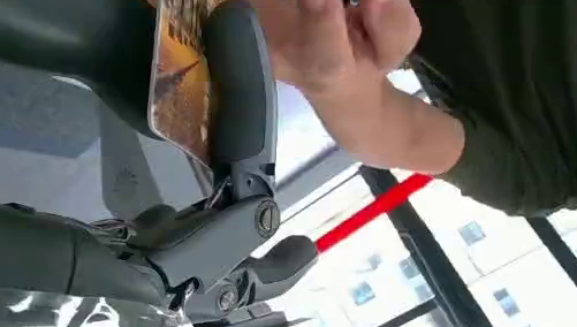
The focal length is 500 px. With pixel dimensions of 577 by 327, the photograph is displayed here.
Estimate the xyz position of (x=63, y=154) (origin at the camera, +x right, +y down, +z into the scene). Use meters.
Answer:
(-0.937, -0.034, 1.988)

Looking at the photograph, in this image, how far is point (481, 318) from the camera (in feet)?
10.066

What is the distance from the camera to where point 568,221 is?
2.995 m

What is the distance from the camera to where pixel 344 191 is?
3.464 metres

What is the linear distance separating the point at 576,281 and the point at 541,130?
260.6 centimetres

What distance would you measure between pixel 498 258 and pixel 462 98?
258.4 centimetres

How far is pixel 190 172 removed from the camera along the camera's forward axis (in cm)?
149.6

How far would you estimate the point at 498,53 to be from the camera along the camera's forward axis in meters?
0.724

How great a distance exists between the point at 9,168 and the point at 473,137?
1.834 m

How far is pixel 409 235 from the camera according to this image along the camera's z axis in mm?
3274

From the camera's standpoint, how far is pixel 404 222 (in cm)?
331.7

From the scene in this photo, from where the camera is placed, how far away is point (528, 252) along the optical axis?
3033 mm

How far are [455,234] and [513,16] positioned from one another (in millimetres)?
2661

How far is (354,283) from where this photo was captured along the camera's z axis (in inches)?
136.58

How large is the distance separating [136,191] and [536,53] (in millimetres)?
1020

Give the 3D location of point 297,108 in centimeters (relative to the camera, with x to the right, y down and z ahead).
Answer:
(4.3, -30.3, 274.7)

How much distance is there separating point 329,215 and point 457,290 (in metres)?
0.887

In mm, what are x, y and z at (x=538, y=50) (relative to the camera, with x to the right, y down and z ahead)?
(331, -153, 695)
